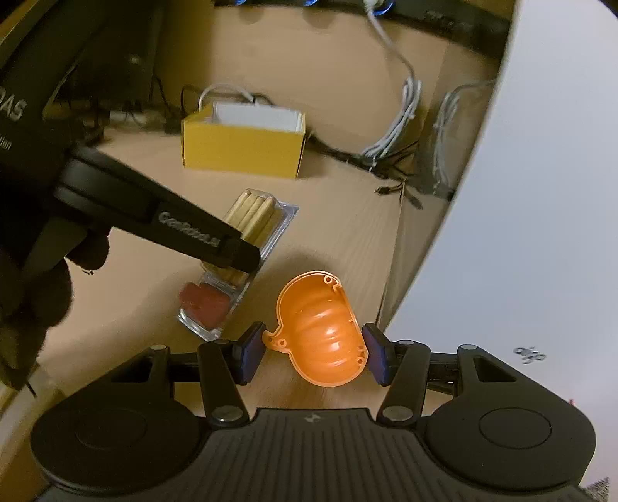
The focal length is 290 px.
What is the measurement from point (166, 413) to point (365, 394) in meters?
0.18

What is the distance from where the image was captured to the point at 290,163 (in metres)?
0.43

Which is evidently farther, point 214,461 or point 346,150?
point 346,150

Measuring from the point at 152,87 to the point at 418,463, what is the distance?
28.27 inches

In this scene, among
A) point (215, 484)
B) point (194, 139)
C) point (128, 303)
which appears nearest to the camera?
point (215, 484)

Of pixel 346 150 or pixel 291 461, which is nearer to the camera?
pixel 291 461

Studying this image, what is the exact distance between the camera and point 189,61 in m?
0.42

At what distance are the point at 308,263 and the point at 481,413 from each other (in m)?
0.27

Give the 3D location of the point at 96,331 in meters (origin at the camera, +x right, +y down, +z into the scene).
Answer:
(-0.191, 0.055, 0.193)

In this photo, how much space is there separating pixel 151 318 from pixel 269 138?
318mm

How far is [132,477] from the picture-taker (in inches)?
1.28

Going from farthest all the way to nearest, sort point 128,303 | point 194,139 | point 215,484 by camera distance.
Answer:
point 194,139
point 128,303
point 215,484

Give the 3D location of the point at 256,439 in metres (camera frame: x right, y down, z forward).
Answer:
(-0.012, 0.034, 0.049)

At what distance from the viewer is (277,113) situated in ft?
1.57

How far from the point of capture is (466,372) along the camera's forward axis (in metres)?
0.07

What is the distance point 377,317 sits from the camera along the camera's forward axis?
0.28 metres

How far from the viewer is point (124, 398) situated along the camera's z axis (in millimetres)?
54

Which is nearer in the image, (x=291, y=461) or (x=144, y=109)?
(x=291, y=461)

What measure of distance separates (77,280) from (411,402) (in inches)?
12.38

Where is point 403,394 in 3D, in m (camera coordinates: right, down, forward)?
(0.022, 0.032, 0.065)

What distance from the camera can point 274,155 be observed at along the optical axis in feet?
1.40

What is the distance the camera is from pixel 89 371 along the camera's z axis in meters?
0.17

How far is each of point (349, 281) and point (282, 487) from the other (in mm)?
277
